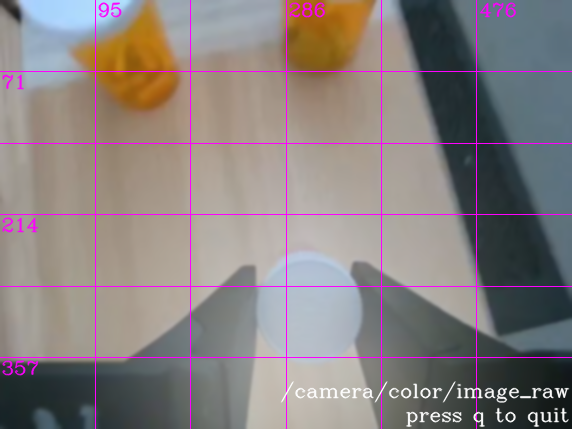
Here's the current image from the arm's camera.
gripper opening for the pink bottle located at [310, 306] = 2.5 centimetres
